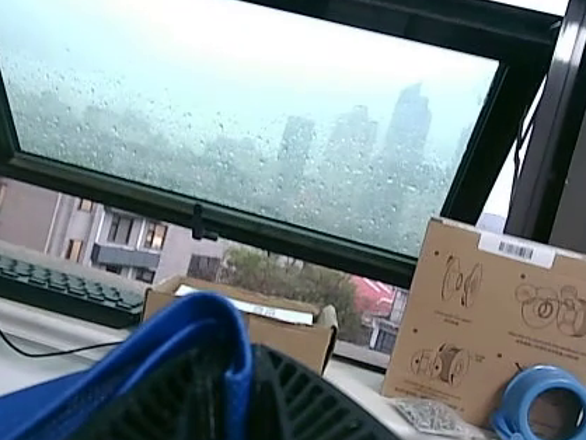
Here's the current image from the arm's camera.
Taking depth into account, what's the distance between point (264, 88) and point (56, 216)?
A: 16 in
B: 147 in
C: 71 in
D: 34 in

A: 16 in

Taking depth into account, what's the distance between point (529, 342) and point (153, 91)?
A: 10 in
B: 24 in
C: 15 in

B: 24 in

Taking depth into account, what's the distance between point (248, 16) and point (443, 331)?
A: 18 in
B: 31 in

A: 18 in

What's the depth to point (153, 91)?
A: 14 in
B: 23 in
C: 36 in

C: 36 in

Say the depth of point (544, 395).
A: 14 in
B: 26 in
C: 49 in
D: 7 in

B: 26 in

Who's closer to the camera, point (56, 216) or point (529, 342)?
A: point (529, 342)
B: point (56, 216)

A: point (529, 342)

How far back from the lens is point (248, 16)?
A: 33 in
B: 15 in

A: 33 in

